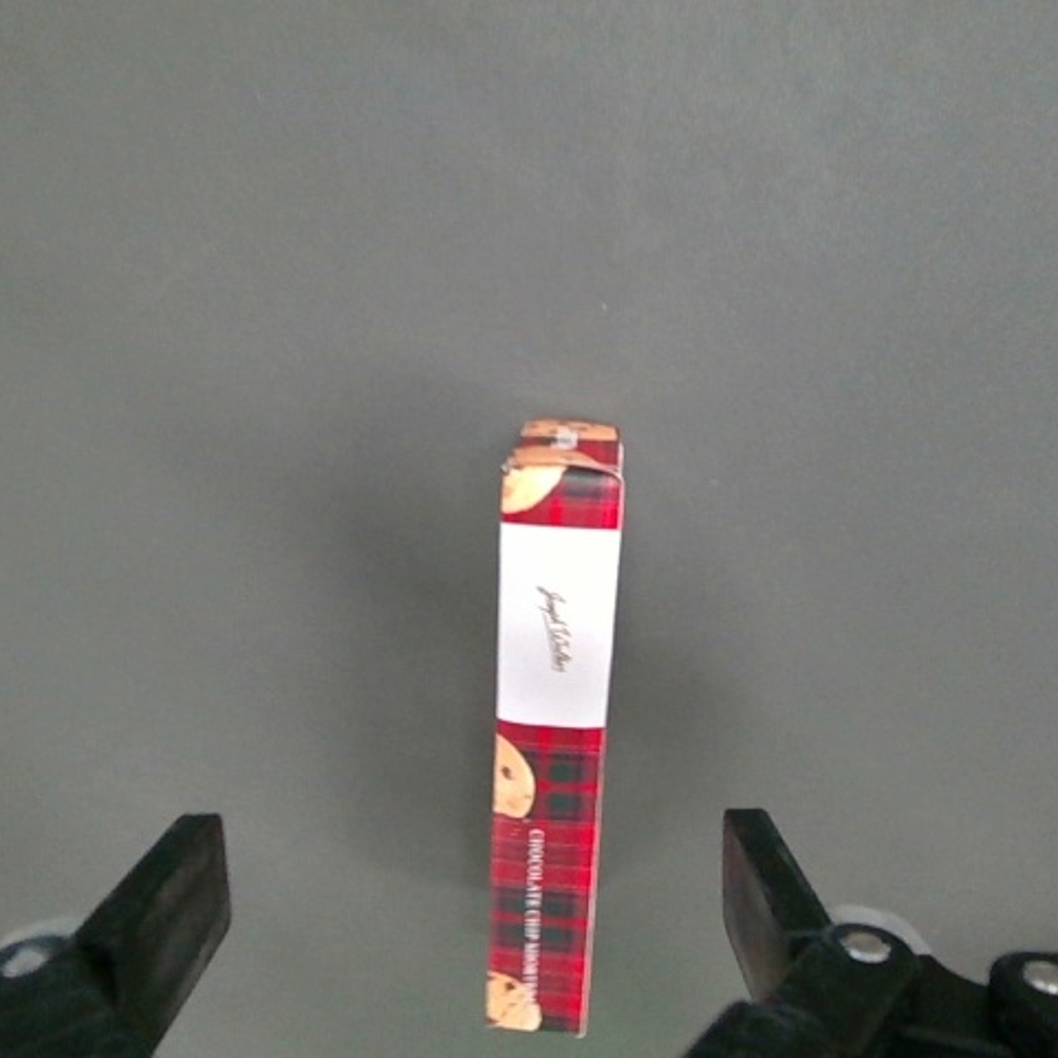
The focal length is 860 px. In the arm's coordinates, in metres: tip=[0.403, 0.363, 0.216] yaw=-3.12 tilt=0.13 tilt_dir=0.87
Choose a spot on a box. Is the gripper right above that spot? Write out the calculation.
Box: at (558, 772)
Spot straight below the gripper: (527, 589)
Offset right in the image ≈ 0.009 m
Offset up in the image ≈ -0.072 m
Image right, in the arm's axes = (cos(yaw), sin(yaw)) = (cos(-3.12), sin(-3.12)) = (-1.000, -0.022)
Image up, in the arm's axes = (-sin(yaw), cos(yaw)) = (0.022, -1.000)
Move = offset right × image right + offset up × image up = 0.009 × (-1.000, -0.022) + (-0.072) × (0.022, -1.000) = (-0.011, 0.072) m
New position = tip + move = (0.403, 0.363) + (-0.011, 0.072) = (0.392, 0.435) m
Length of the move = √((-0.011)² + 0.072²) = 0.073 m
Lined up (within 0.02 m)? 0.073 ≥ 0.02, so no
